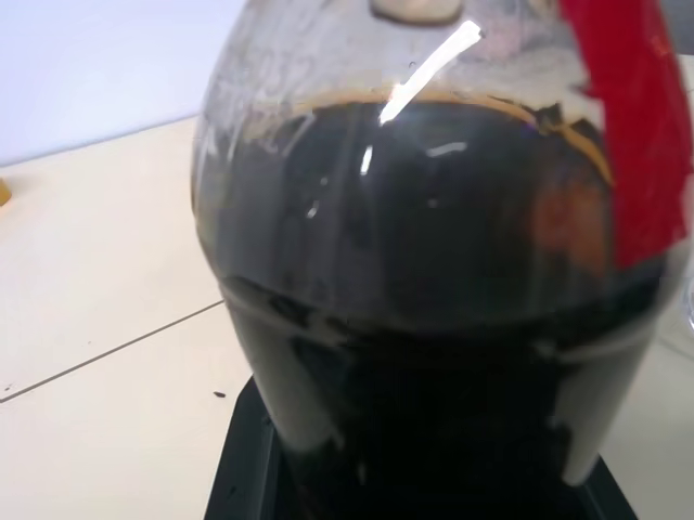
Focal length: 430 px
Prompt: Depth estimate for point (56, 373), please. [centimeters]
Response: Roughly 20.7 cm.

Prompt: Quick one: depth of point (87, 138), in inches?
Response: 19.4 in, roughly.

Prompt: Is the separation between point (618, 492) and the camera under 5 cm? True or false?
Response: False

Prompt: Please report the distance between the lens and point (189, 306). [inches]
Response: Approximately 9.3 in.

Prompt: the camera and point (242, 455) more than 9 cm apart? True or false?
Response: False

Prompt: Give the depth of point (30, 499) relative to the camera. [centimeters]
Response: Roughly 16.1 cm.

